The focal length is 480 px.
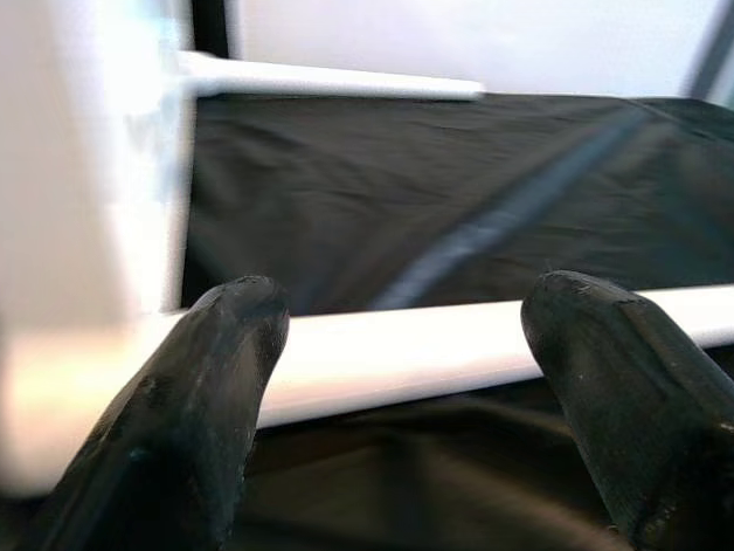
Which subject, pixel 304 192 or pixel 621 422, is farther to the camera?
pixel 304 192

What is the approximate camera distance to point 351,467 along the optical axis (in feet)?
0.52

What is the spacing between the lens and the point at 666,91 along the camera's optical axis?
0.88m

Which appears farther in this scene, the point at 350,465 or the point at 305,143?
the point at 305,143

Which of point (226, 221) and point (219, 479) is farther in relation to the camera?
point (226, 221)

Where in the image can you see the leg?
(459,341)

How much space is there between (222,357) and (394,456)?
110 mm

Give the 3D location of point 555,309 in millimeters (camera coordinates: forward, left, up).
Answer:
(88, -35, -6)

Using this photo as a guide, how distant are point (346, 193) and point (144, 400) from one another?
11.24 inches

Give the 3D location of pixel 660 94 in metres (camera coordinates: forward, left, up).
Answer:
(0.882, -0.547, 0.337)

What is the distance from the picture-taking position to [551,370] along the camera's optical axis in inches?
3.53

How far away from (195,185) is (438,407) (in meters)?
0.24

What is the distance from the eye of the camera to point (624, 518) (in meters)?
0.07

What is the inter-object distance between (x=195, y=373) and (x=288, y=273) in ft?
0.59

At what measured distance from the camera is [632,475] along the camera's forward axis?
6.7 cm

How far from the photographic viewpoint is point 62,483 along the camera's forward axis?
5.7cm

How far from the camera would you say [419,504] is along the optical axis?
0.15 metres

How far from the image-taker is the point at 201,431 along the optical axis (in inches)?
2.44
